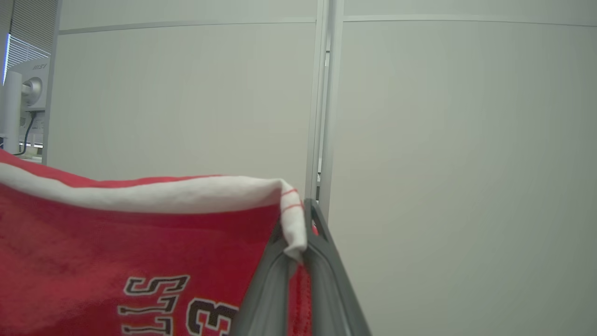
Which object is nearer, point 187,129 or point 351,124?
point 351,124

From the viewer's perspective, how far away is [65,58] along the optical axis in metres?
0.86

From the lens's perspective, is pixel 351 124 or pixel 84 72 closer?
pixel 351 124

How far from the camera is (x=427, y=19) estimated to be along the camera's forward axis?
2.195ft

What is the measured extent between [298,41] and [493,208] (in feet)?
2.50

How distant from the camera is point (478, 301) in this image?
0.62 metres

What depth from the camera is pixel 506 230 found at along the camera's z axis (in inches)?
24.22

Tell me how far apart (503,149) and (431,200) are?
0.24m

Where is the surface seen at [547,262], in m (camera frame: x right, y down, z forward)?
(0.683, 0.212, 0.593)

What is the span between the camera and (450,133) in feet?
2.13

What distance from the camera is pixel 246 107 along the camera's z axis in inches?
29.49

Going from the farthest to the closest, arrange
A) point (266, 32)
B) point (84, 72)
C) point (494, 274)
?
1. point (84, 72)
2. point (266, 32)
3. point (494, 274)

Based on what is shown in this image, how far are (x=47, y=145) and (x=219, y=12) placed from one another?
80.8 centimetres

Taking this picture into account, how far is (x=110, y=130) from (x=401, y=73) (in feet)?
3.31

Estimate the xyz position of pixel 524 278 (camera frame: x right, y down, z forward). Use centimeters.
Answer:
(62.3, 25.6, 60.2)

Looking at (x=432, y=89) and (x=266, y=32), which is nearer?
(x=432, y=89)

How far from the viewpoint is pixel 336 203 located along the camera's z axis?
69.8 cm

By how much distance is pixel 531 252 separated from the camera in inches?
23.69

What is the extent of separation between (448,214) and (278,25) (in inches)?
30.94

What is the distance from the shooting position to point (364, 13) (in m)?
0.70

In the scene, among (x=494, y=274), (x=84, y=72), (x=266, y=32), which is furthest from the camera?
(x=84, y=72)

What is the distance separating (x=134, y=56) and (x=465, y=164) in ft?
3.79

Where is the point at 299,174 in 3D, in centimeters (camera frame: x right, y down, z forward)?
(0.3, -3.5, 71.6)
